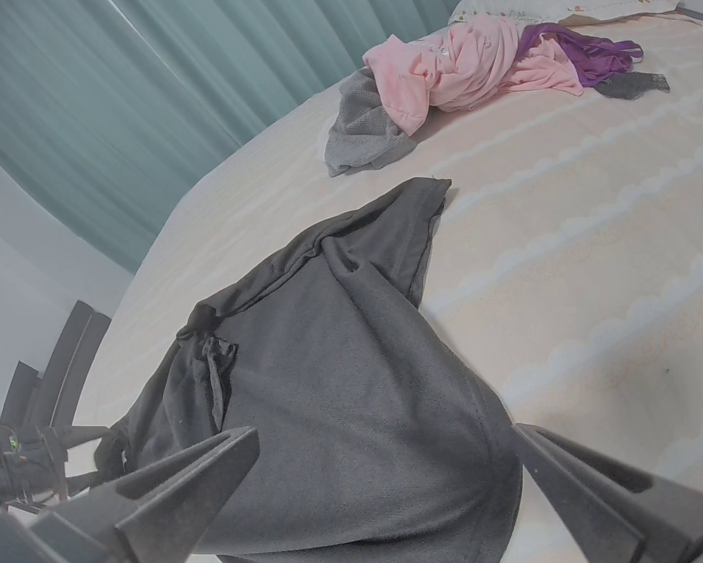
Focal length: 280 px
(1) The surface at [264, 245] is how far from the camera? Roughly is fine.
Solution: About 39 cm from the camera.
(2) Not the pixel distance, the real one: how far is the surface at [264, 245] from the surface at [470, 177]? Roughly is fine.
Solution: Approximately 28 cm.
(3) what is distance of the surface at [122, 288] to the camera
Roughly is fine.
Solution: 205 cm, roughly.
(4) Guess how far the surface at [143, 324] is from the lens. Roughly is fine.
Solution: 54 cm.
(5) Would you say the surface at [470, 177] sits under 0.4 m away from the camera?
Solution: Yes.
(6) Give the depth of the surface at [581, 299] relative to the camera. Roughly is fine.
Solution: The camera is 13 cm from the surface at [581, 299].
